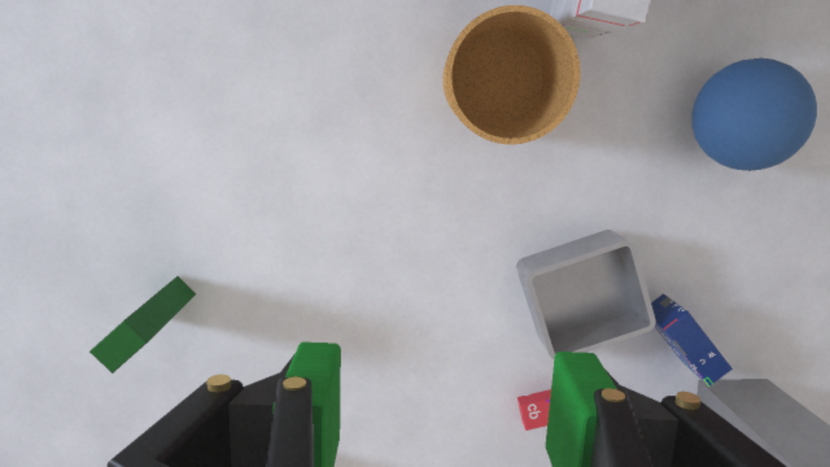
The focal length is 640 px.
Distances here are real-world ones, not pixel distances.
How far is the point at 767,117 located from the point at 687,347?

5.9 inches

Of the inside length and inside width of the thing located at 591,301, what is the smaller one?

2.2 inches

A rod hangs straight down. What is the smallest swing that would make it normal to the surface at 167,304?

90 deg

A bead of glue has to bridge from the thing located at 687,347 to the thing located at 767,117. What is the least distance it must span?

3.6 inches

